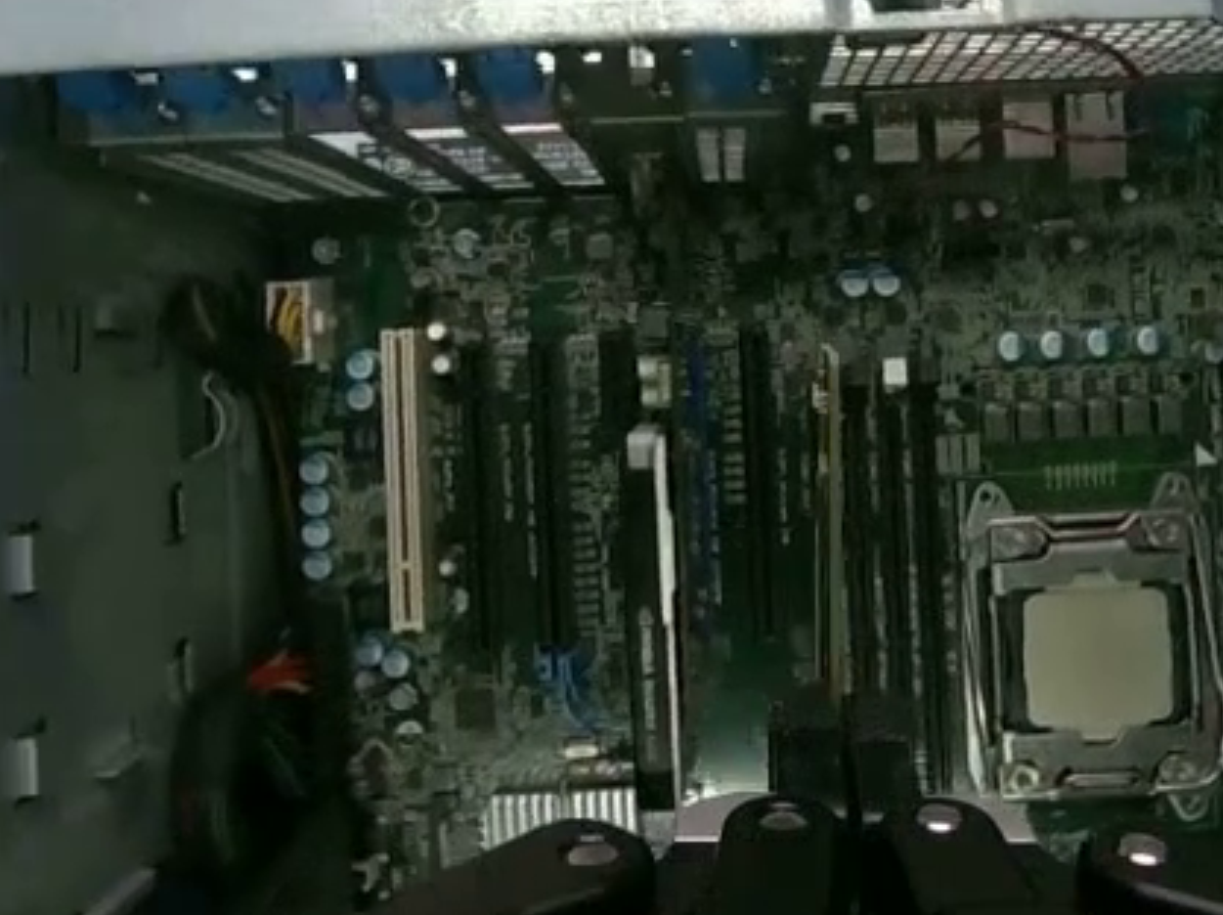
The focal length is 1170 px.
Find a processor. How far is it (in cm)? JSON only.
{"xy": [1098, 658], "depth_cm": 33.7}
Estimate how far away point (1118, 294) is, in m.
0.350
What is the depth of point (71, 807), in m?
0.233
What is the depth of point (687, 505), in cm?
34.0
